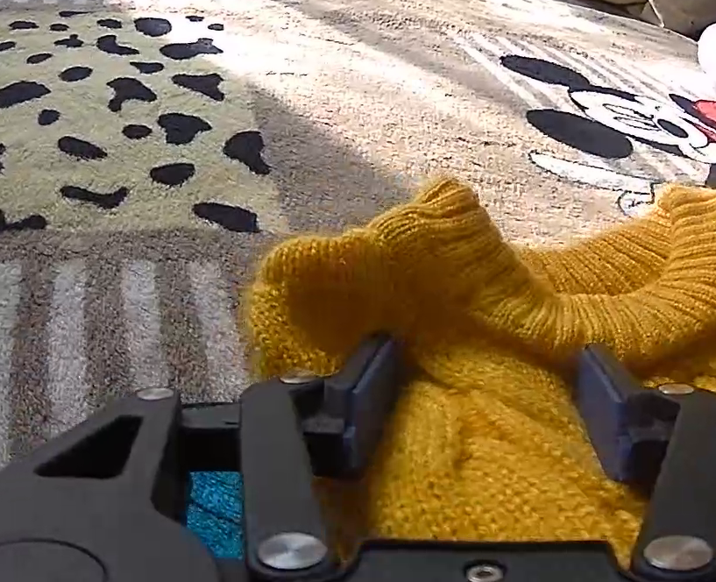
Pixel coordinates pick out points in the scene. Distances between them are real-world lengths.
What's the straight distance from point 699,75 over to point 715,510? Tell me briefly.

As the crow flies, point 699,75 to point 715,510 is 59.9 centimeters.

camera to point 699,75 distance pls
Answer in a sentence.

The distance from the camera to point 699,75 comes out to 53.8 centimeters.

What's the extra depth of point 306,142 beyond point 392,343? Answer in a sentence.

The depth of point 306,142 exceeds that of point 392,343 by 16.0 centimeters.

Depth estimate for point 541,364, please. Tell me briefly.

The range from the camera to point 541,364 is 15.1 centimeters.

